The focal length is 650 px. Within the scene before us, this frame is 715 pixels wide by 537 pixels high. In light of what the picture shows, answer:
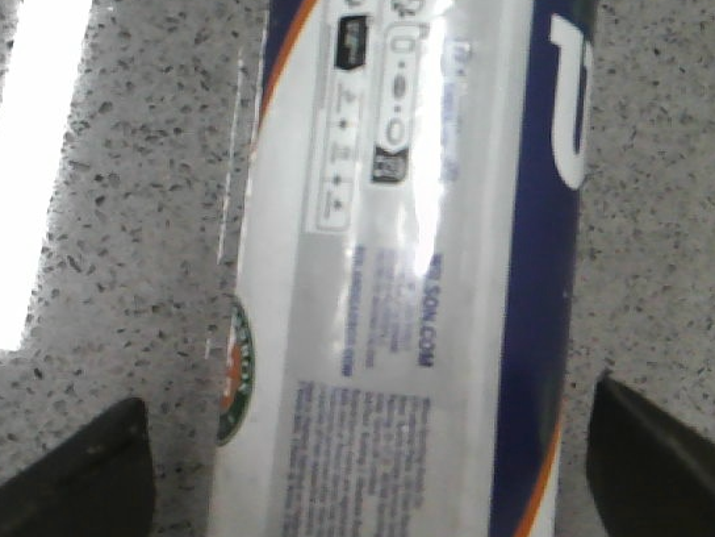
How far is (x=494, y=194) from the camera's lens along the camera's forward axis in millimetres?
83

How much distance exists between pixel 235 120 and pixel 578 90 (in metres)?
0.10

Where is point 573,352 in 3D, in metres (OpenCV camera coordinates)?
(0.067, 0.026, 0.201)

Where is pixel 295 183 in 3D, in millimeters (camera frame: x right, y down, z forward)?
(-8, -11, 85)

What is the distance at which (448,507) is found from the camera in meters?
0.08

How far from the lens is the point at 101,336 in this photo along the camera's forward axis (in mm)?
160

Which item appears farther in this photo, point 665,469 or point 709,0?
point 709,0

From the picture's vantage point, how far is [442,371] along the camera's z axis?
3.22 inches

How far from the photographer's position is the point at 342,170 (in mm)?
83

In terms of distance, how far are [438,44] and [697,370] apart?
0.591ft

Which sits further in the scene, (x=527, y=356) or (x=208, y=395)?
(x=208, y=395)

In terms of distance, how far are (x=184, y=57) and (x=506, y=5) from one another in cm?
10.7

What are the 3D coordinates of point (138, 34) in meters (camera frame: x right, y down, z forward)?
(-0.055, -0.059, 0.163)

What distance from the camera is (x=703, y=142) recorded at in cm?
21.8

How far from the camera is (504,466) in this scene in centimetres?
8.5

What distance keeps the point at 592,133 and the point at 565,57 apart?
0.416 ft

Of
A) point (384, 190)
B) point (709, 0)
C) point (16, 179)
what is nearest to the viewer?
point (384, 190)

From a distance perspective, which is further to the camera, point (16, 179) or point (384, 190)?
point (16, 179)

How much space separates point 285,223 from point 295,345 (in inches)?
0.64

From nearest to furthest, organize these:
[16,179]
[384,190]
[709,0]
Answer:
[384,190]
[16,179]
[709,0]

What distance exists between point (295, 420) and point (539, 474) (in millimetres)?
34

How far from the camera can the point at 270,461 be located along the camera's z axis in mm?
85

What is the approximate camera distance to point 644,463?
0.10 meters
